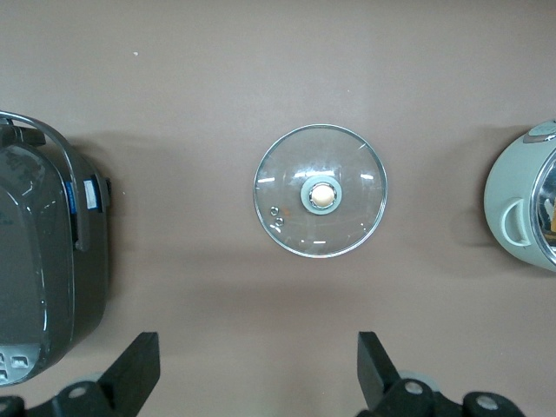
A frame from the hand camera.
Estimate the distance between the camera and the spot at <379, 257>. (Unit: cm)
61.9cm
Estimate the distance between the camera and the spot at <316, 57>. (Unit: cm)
57.5cm
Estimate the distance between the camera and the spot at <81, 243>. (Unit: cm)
47.8cm
